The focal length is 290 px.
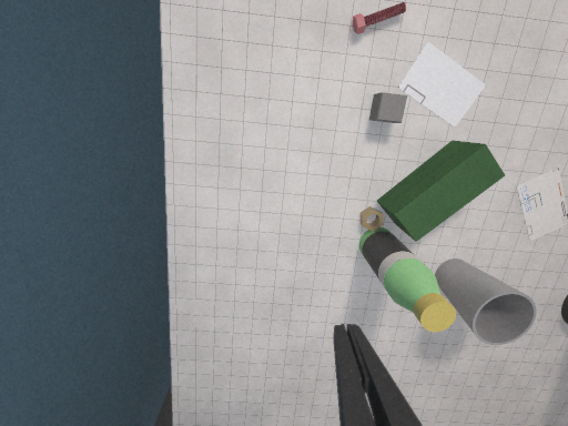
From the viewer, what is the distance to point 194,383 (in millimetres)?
449

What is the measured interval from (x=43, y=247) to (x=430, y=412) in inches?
26.18

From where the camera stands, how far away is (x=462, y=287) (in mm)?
342

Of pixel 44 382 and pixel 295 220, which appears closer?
pixel 295 220

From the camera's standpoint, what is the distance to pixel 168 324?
1.028 metres

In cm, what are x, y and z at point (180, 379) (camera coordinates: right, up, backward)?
(-16.1, -25.9, -44.6)

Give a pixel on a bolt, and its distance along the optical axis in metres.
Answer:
[376, 17], 0.295 metres

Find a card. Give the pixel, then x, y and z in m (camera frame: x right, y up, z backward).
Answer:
[442, 84], at (0.180, 0.146, -0.327)

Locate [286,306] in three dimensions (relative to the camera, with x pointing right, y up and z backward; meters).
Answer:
(0.004, -0.134, -0.411)

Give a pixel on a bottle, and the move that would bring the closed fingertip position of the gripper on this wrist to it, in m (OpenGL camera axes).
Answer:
[406,279], offset (0.090, -0.014, -0.152)

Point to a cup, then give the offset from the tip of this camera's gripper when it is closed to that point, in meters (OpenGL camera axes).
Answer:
[476, 293], offset (0.190, -0.042, -0.202)

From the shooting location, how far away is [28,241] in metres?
0.389

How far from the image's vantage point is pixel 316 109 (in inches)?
13.04

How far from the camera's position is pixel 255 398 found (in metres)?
0.463

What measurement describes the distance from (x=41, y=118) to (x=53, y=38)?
117 millimetres

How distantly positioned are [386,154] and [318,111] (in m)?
0.098

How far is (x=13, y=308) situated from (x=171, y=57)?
37.8 centimetres

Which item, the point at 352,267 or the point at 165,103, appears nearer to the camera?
the point at 165,103

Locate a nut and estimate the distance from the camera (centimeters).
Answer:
(373, 224), 36.9 centimeters

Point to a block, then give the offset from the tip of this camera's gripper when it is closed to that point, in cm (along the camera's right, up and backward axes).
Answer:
(440, 186), offset (14.1, 7.6, -18.5)

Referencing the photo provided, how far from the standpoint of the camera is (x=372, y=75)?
0.322 metres

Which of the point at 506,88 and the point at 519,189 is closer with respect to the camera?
the point at 506,88

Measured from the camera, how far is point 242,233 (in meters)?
0.375
